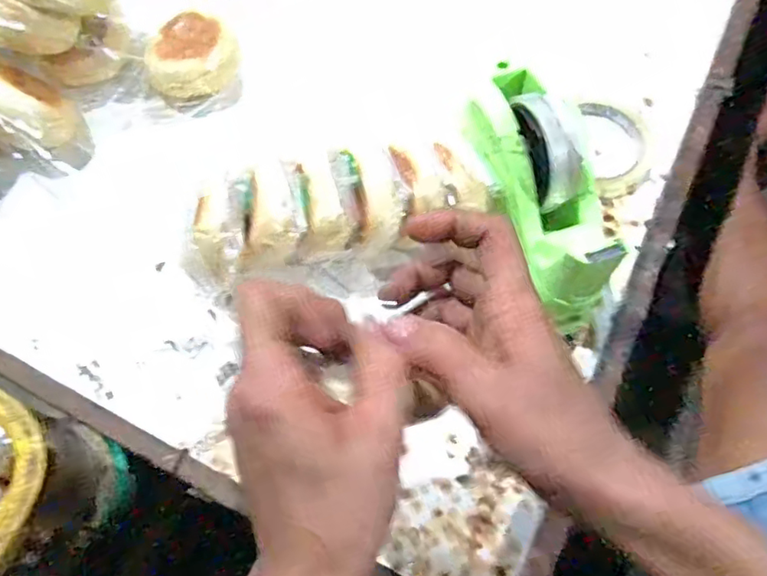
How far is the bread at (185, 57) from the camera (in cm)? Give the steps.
Endpoints: (144, 57), (240, 57)
True size ≈ 9.1 cm
Apparent size = 240 − 144 = 96 px
Focal length ≈ 590 px
Distance = focal length × true size / apparent size = 590 × 9.1 / 96 = 55.9 cm
